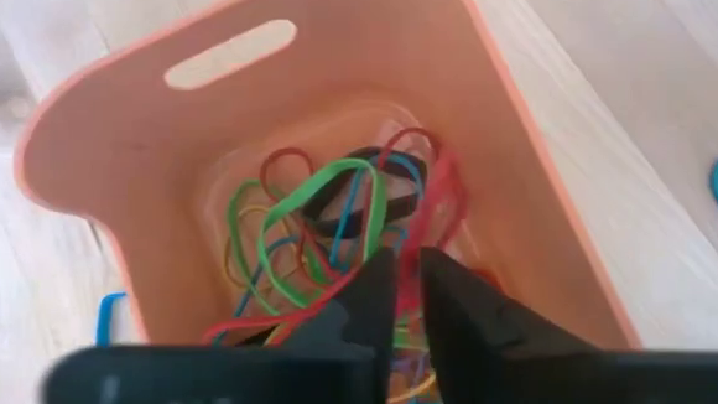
Is the spot at (164, 371) nearer to the camera than the spot at (14, 193), or the other way round?
A: the spot at (14, 193)
B: the spot at (164, 371)
B
Range to the spot at (328, 364)?
A: 0.156 metres
B: 0.073 metres
C: 0.034 metres
C
quick q: the spot at (692, 303) under 0.38 metres from the cam?
A: Yes
B: No
A
the spot at (125, 244) further than 0.08 metres from cam
A: Yes
B: No
A
Need depth of the spot at (447, 172) from the camera.
A: 0.358 metres
B: 0.078 metres
C: 0.168 metres
C
I'd like the distance from the camera to the spot at (584, 170).
A: 0.174 metres
B: 0.365 metres
C: 0.767 metres
A
